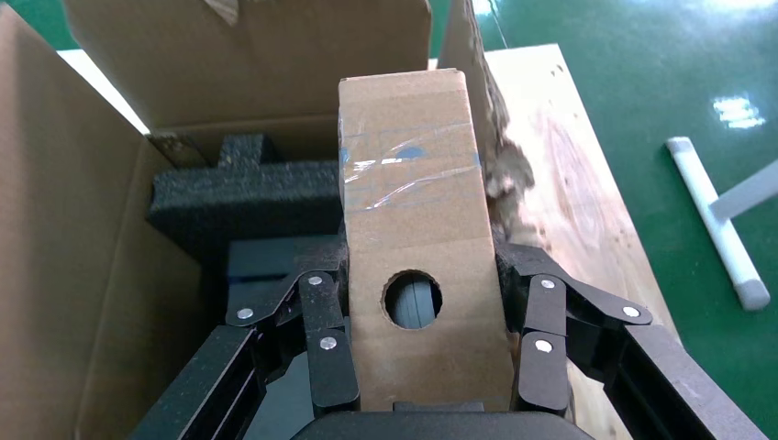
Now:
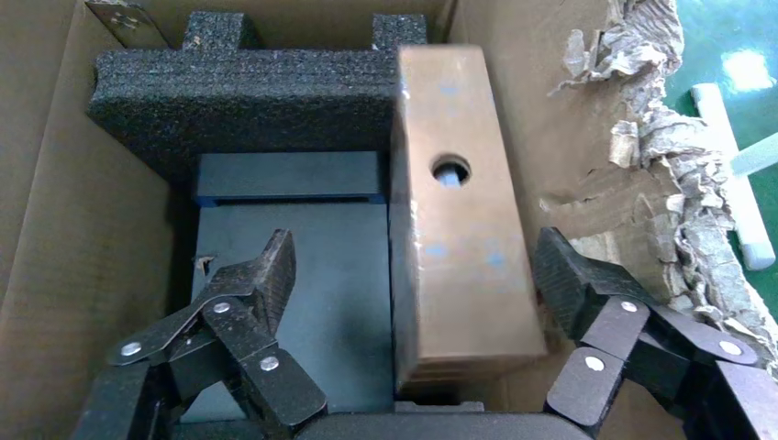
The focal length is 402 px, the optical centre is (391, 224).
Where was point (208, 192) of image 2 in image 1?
[236, 272]
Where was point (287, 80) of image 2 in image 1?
[297, 185]
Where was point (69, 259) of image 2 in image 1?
[130, 334]
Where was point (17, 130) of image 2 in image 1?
[103, 238]
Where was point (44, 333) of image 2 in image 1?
[113, 394]
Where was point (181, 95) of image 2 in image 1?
[217, 202]
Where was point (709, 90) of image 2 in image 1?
[683, 142]
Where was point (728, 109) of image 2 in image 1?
[704, 158]
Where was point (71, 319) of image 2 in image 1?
[130, 382]
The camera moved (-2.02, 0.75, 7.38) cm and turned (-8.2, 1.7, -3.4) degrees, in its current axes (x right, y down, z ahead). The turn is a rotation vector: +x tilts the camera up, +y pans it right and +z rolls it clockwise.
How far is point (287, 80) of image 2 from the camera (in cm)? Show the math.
In image 1: (297, 185)
Lens distortion: small
Without the rotation = (297, 185) rotated by (8.2, -1.7, 3.4) degrees = (286, 119)
Parallax in y = 119 - 80 = 39 px
Pixels from centre = 119 - 224 = -105 px
Depth = (focal length * move down - pixels from centre * move ahead) / parallax = (402 * 0.75 - (-105) * 7.38) / 39 = (301.5 - (-774.9)) / 39 = 1076.4 / 39 = 27.6 cm
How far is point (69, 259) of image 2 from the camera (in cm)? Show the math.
In image 1: (130, 334)
Lens distortion: small
Without the rotation = (130, 334) rotated by (8.2, -1.7, 3.4) degrees = (115, 260)
Parallax in x = 115 - 69 = 46 px
Pixels from centre = 115 - 391 = -276 px
Depth = (focal length * move right - pixels from centre * move ahead) / parallax = (402 * (-2.02) - (-276) * 7.38) / 46 = (-812.04 - (-2036.88)) / 46 = 1224.84 / 46 = 26.6 cm
